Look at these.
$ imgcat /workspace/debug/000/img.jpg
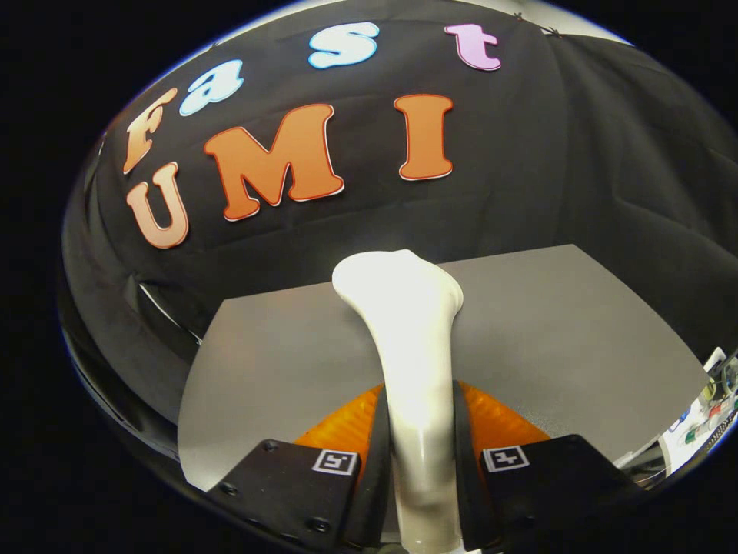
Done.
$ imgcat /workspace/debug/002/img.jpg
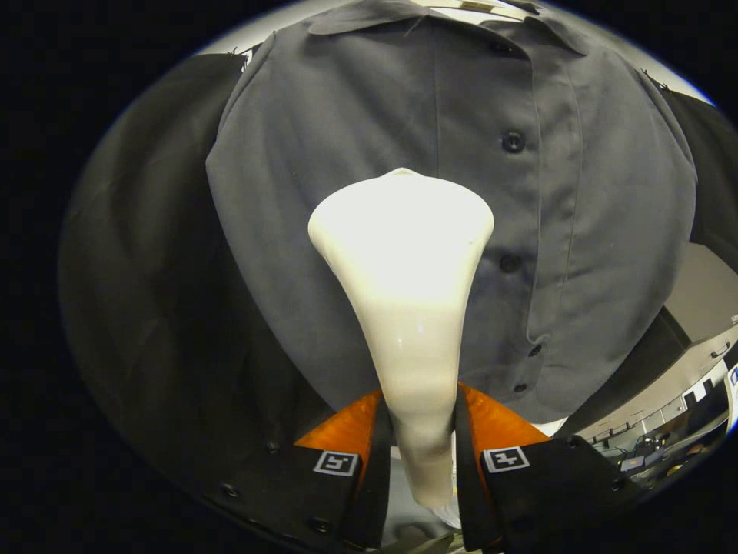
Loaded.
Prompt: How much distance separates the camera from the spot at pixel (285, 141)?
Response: Approx. 14.3 cm

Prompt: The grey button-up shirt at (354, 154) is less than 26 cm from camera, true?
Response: Yes

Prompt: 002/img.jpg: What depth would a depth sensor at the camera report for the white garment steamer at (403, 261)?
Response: Approx. 11.2 cm

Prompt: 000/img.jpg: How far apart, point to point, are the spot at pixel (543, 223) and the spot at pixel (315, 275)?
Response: Approx. 94.3 cm

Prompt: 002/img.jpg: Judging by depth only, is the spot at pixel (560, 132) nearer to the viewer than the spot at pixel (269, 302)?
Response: Yes

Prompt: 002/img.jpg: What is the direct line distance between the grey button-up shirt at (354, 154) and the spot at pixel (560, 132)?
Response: Approx. 13.7 cm

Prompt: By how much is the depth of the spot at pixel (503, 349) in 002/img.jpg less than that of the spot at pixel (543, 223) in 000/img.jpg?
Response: 67.2 cm

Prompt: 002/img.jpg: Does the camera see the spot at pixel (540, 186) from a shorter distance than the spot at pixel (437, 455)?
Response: No

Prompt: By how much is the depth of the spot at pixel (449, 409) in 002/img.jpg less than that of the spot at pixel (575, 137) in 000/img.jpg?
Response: 45.2 cm

